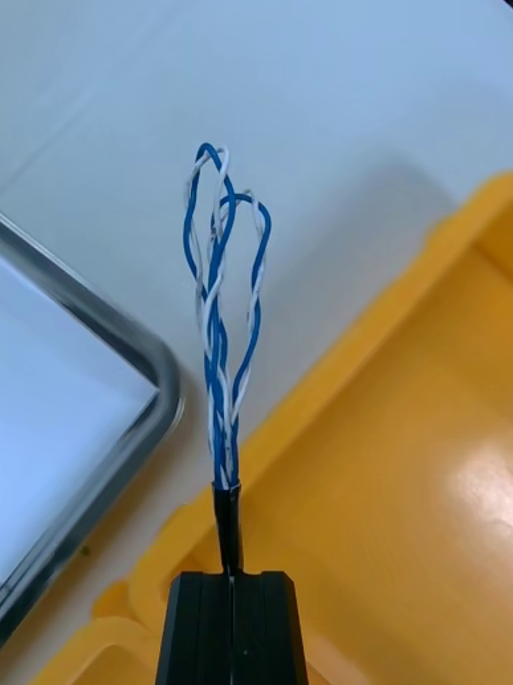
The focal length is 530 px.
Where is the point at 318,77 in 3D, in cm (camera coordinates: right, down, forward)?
(4.0, -17.2, 33.7)

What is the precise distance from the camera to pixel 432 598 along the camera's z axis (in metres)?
0.334

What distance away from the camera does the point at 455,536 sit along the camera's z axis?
13.20 inches

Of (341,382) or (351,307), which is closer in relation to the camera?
(341,382)

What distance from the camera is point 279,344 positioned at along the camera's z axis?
0.334 m

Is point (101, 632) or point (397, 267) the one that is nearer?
point (101, 632)

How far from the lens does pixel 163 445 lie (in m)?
0.328

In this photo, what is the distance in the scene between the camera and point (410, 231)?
1.119 feet

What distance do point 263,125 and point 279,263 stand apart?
9.0 cm

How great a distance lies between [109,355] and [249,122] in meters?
0.173

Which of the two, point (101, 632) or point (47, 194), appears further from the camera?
point (47, 194)

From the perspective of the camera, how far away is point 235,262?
33.4cm

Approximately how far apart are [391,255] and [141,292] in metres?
0.162

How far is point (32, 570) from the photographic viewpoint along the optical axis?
30.2 centimetres

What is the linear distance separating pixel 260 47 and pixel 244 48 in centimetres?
1.0

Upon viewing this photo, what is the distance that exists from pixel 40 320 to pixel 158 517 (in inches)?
5.63

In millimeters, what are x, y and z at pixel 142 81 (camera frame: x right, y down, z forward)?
(-73, -167, 328)

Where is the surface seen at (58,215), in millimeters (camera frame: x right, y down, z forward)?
(-125, -80, 324)

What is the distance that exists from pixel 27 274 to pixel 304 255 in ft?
0.574

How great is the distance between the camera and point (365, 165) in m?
0.340

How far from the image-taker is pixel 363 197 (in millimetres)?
340
